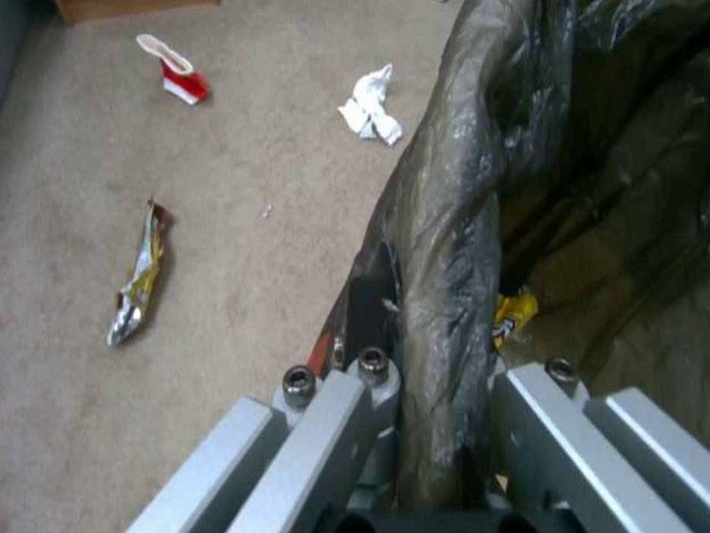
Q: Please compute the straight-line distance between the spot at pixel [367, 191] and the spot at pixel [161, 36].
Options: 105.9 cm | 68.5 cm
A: 68.5 cm
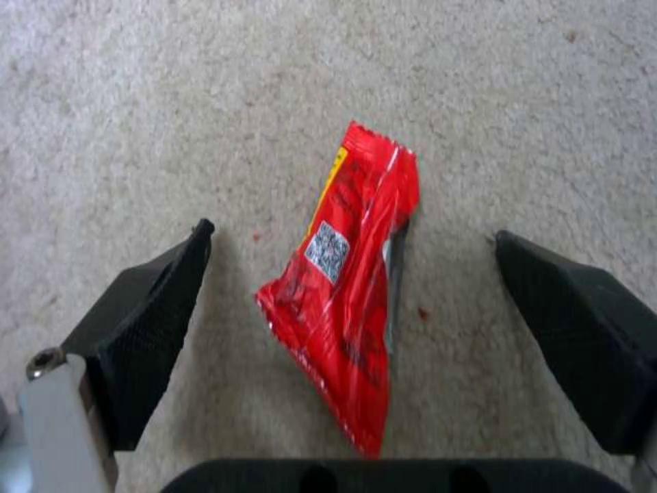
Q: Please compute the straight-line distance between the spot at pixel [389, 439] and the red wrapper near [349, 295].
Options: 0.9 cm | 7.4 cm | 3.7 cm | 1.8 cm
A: 3.7 cm
